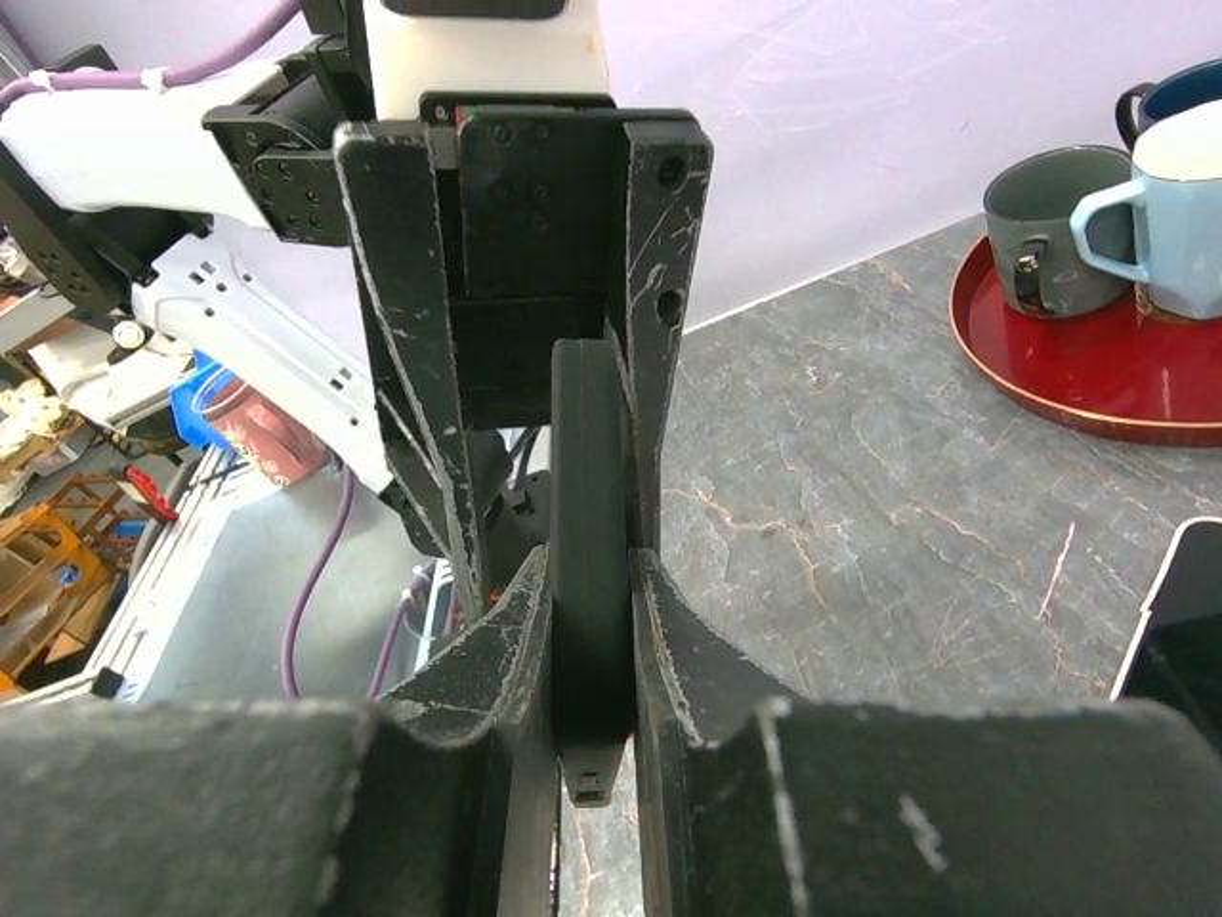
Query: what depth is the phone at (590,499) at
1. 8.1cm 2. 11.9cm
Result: 2.
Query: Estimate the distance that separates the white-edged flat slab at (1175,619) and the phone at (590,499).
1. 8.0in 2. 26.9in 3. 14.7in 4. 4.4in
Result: 3.
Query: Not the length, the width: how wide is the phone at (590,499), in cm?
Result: 1.2cm
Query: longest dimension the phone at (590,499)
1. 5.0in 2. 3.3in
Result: 2.
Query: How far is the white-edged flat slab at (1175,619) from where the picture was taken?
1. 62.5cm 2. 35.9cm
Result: 2.
